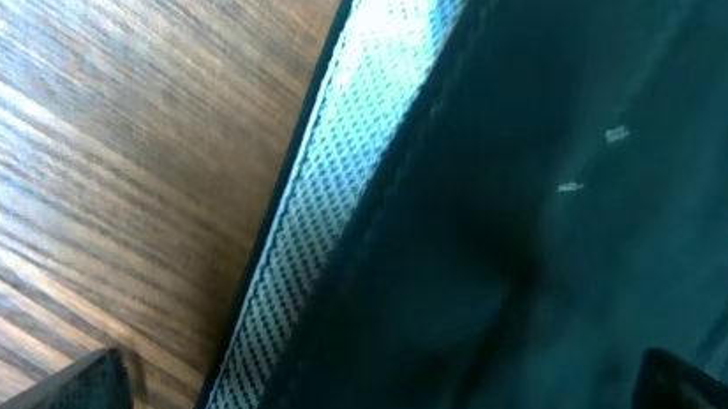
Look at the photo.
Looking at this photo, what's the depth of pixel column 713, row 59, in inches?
Depth: 4.3 inches.
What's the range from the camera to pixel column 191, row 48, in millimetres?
That's 92 millimetres.
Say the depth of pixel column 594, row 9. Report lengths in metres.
0.100 metres from the camera.
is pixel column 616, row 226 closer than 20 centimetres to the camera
yes
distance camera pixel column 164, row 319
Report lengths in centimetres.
The camera is 10.4 centimetres from pixel column 164, row 319.
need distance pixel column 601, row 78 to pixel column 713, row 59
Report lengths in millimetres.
~27 millimetres
